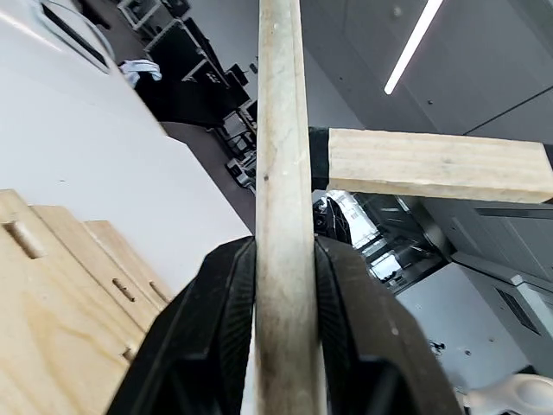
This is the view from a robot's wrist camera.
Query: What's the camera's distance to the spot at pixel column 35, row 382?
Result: about 6.2 inches
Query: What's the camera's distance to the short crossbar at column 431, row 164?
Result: about 4.7 inches
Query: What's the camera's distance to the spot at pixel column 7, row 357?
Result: about 6.0 inches
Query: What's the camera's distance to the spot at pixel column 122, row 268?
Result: about 10.9 inches
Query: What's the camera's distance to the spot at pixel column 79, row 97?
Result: about 18.2 inches
